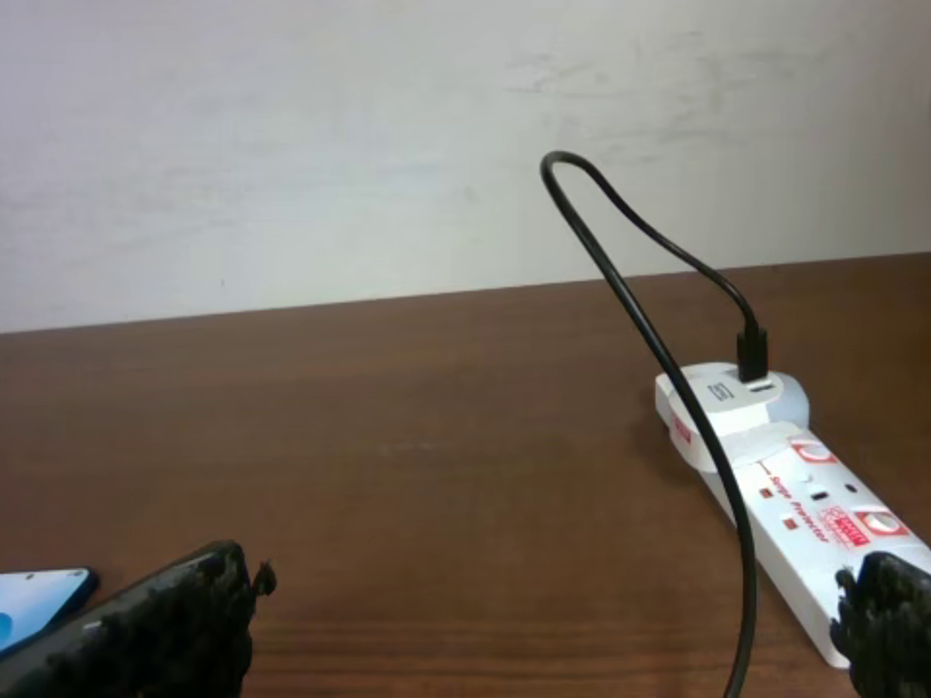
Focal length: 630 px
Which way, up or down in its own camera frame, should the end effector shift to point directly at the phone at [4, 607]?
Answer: down
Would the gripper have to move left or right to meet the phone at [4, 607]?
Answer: left
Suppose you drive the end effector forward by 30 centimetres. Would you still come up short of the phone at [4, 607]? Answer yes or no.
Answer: no
